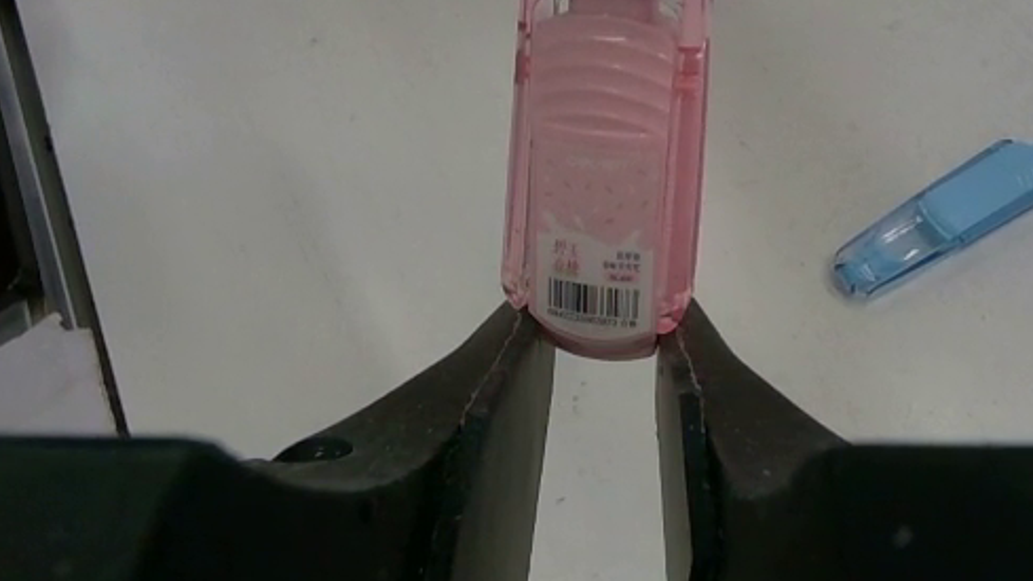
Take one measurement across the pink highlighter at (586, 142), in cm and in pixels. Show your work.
Real size ≈ 2.7 cm
Opposite edges: (515, 138), (702, 151)
Apparent size = √((702 − 515)² + (151 − 138)²) = 187 px
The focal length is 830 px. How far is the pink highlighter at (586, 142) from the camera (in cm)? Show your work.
Depth = focal length × real size / apparent size = 830 × 2.7 / 187 = 12.0 cm
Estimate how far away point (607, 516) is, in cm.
27.9
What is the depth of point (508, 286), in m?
0.125
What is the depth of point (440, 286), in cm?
33.0
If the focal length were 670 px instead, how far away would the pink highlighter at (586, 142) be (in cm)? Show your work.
Depth = focal length × real size / apparent size = 670 × 2.7 / 187 = 9.7 cm
